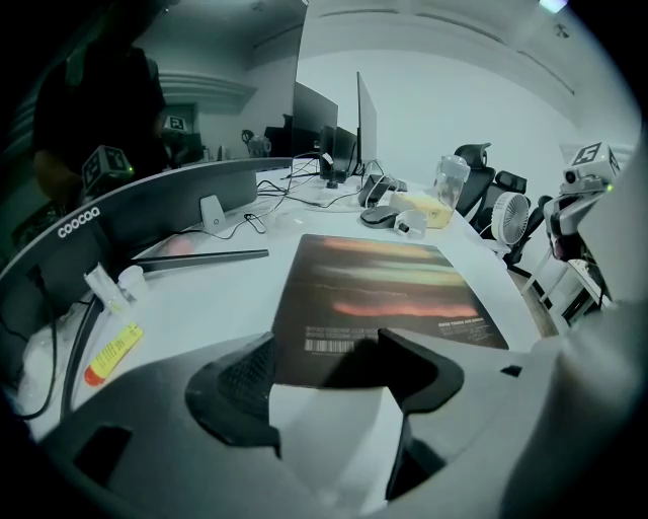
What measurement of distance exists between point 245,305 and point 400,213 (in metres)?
0.303

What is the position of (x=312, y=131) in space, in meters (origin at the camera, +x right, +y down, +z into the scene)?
(-0.067, -0.630, 0.640)

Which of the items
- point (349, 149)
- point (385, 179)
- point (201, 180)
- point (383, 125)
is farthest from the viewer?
point (383, 125)

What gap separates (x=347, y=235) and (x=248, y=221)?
19.3cm

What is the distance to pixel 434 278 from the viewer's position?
0.180m

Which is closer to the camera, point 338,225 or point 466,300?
point 466,300

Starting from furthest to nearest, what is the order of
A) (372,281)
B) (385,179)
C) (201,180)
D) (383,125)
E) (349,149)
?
(383,125)
(349,149)
(385,179)
(201,180)
(372,281)

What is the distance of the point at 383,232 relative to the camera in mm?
279

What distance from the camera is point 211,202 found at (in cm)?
23.9

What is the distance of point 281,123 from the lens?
20.2cm

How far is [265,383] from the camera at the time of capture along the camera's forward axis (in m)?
0.064

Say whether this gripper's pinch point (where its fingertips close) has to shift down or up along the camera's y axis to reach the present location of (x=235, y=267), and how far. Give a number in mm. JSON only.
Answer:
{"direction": "up", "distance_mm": 41}

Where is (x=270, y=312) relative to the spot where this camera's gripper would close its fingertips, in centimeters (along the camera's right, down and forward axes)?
(-5.7, -0.3, 1.8)

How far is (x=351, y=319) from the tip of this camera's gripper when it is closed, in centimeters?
2.4

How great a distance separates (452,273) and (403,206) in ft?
0.614

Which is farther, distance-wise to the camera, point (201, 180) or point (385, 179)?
point (385, 179)

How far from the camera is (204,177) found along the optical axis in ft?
0.454

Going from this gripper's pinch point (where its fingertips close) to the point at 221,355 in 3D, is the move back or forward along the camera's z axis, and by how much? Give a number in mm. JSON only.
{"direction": "back", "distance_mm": 62}

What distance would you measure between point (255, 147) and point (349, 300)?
0.241 metres

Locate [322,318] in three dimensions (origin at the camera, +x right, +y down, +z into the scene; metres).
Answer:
(-0.003, 0.054, 0.128)

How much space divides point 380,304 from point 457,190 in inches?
15.35

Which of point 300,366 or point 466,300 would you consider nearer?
point 300,366

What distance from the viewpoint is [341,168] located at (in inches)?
28.72

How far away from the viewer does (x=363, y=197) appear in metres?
0.382

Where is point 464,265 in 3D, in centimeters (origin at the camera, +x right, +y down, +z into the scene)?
(24.1, 1.5, 21.2)

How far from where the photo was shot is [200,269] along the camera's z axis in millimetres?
162

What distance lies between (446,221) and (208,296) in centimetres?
47.7
